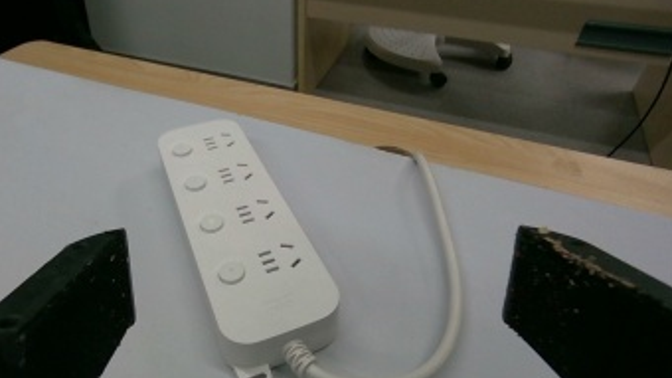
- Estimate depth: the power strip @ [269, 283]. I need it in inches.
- Estimated at 9 in.
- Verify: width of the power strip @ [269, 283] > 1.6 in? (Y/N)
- Y.
